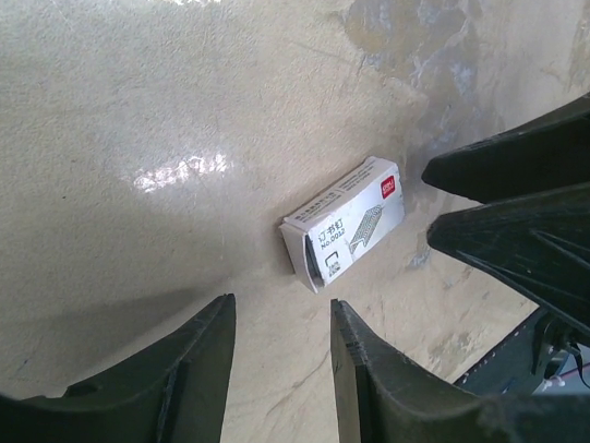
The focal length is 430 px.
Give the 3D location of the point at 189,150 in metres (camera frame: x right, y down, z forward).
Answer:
(-0.034, -0.023, 0.138)

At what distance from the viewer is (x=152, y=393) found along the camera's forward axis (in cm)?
6.8

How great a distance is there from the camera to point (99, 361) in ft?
0.456

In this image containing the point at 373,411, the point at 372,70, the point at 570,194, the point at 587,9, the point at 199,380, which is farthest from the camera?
the point at 587,9

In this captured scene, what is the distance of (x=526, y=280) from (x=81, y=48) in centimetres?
16.8

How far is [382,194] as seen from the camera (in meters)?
0.182

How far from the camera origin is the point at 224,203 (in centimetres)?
15.2

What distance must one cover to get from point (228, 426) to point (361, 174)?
4.96 inches

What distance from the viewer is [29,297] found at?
0.395 ft

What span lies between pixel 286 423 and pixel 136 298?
116 millimetres

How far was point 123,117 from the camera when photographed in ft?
0.403

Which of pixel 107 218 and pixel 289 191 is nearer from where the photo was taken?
pixel 107 218

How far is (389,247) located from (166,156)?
133mm

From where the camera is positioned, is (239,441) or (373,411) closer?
(373,411)

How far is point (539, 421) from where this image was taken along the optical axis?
0.102 feet

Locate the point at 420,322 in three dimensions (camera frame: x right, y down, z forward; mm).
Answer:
(82, 66, 273)

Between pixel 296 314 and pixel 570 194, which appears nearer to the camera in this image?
pixel 570 194

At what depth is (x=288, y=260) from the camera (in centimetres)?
18.0

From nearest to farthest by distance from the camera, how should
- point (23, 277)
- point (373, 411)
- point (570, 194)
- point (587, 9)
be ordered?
point (373, 411) < point (23, 277) < point (570, 194) < point (587, 9)

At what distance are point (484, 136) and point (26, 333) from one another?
248 millimetres

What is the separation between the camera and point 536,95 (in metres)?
0.282

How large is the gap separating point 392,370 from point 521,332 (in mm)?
388

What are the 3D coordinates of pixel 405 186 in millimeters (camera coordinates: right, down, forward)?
(57, -18, 218)
